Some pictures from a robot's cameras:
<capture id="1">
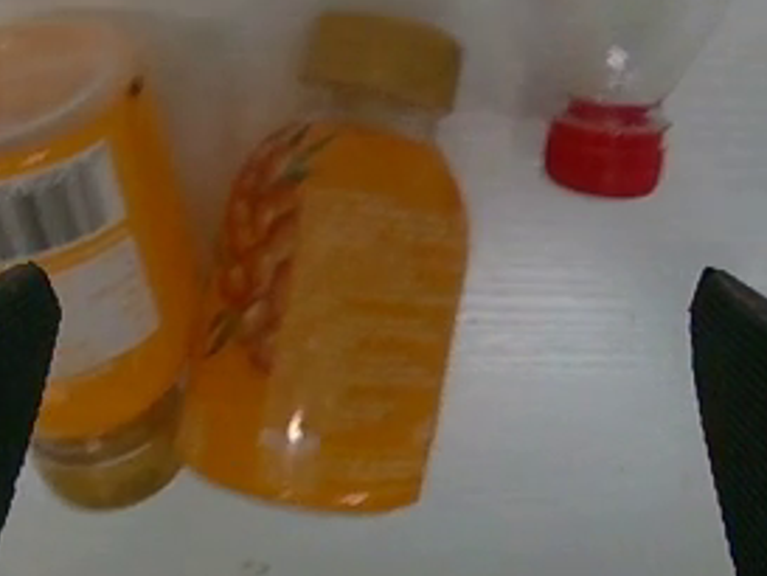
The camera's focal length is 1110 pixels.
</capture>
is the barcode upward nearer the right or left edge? left
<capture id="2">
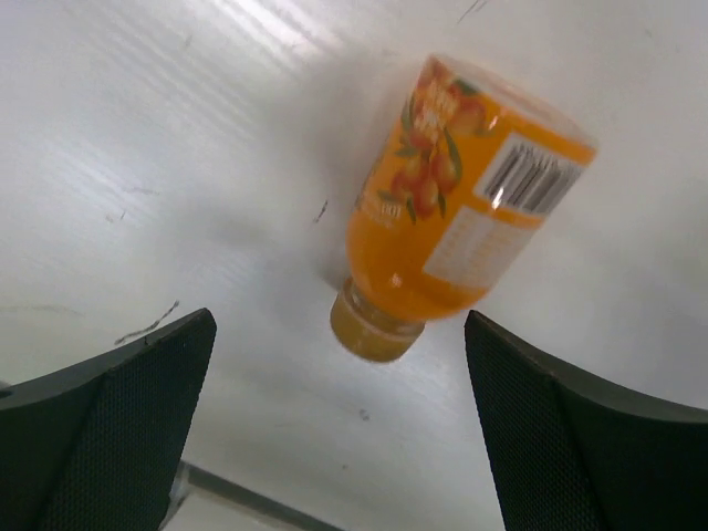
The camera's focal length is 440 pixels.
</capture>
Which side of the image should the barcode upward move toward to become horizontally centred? left
